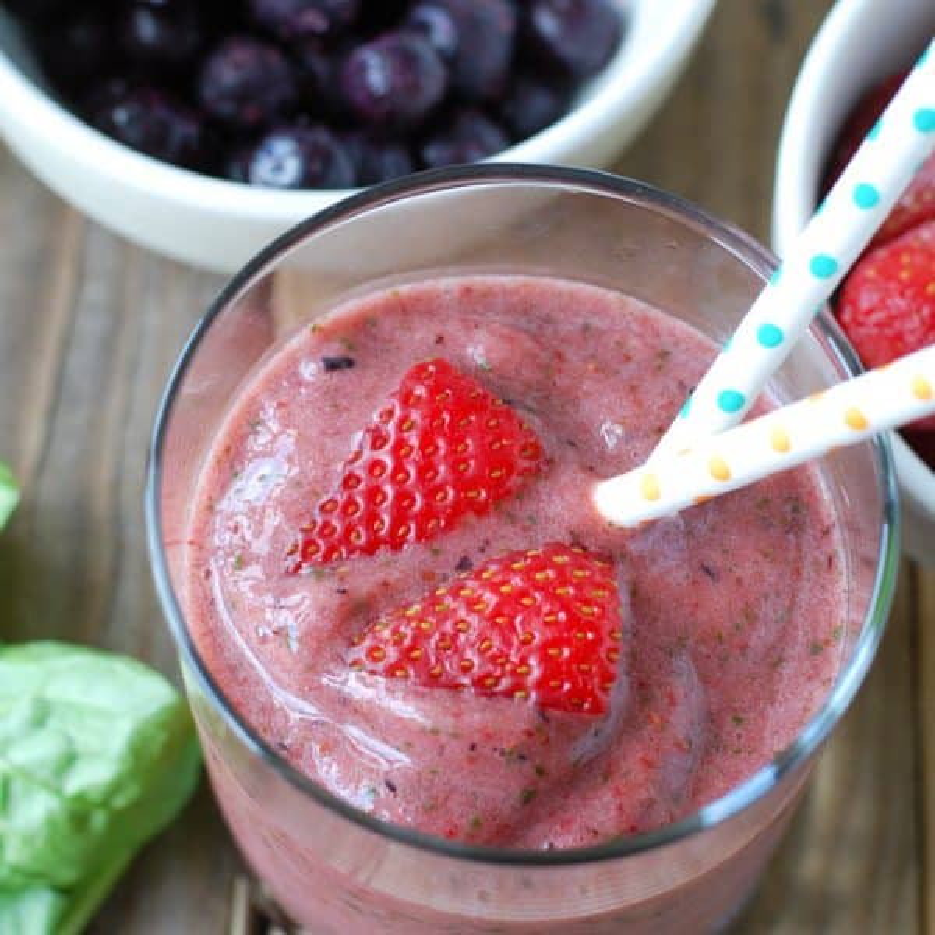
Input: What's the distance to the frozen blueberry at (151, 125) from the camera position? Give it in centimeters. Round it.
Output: 34 cm.
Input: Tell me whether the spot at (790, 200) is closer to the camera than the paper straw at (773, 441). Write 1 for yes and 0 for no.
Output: 0
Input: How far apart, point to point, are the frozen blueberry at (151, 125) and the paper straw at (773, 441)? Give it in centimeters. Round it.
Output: 12 cm.
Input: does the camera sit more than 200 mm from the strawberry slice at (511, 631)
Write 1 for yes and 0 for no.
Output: 1
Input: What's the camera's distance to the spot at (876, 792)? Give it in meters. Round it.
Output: 0.34 m.
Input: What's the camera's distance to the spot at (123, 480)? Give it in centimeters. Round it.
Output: 35 cm.
